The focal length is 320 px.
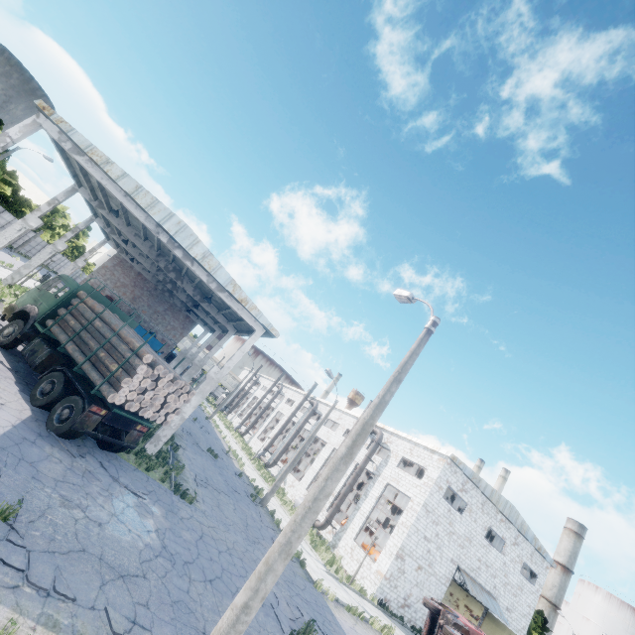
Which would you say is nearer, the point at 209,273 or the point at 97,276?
the point at 209,273

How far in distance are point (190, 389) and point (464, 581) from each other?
2598 cm

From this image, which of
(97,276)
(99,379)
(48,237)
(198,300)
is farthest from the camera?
(48,237)

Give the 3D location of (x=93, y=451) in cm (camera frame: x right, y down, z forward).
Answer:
(-772, 464, 1095)

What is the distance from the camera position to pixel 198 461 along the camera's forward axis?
19938mm

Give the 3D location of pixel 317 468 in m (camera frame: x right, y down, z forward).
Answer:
(0.05, 16.34, 34.28)

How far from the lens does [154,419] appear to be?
11.8 metres

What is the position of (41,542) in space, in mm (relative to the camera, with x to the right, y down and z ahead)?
(-5382, 4377, 6184)

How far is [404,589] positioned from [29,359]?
26597mm

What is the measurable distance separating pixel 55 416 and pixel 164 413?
322 cm

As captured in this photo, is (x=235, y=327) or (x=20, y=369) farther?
(x=235, y=327)

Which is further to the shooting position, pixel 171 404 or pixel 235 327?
pixel 235 327

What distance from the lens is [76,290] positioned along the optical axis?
1313 centimetres

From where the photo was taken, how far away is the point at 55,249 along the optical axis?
935 inches

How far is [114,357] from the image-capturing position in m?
10.9

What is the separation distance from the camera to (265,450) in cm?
4241

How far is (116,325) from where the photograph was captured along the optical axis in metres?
11.5

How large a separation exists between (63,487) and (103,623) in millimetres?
3789

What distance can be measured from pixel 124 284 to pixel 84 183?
54.9 feet

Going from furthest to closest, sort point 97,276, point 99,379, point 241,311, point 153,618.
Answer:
point 97,276 > point 241,311 > point 99,379 > point 153,618

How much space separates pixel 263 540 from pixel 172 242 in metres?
15.5

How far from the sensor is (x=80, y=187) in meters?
19.6

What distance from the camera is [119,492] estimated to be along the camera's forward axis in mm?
9875
